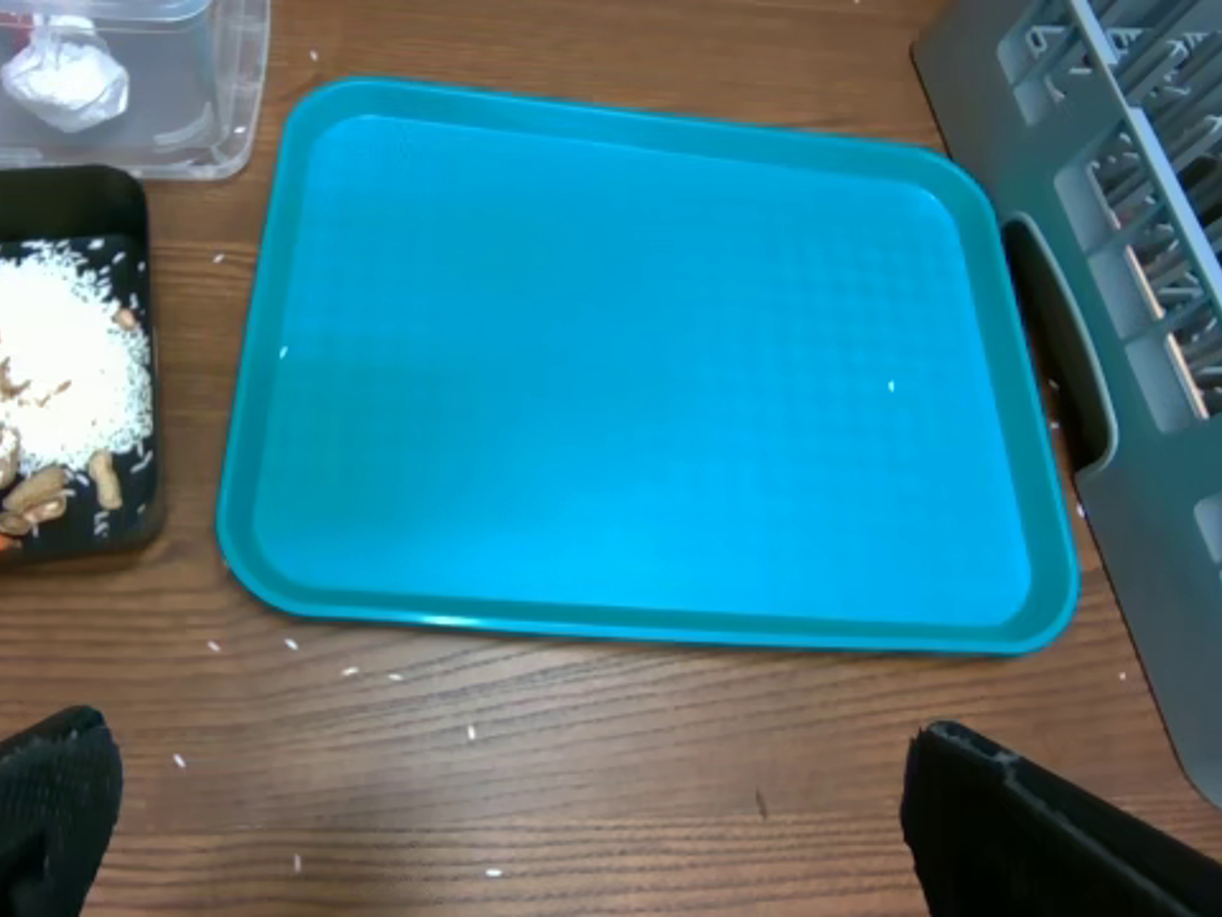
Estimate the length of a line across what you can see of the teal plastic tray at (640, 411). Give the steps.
Physical span ≈ 41.0 cm
Opposite edges: (245, 338), (1039, 411)
Span in the image = √((1039 - 245)² + (411 - 338)²) = 797 px
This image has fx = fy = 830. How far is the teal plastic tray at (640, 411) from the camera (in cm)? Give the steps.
Distance from the camera = focal length × physical span / span in the image = 830 × 41.0 / 797 = 42.7 cm
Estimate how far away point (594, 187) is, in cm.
46.6
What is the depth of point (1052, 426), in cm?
44.8
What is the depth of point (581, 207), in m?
0.46
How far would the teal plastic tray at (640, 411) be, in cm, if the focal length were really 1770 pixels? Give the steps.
Distance from the camera = focal length × physical span / span in the image = 1770 × 41.0 / 797 = 91.1 cm
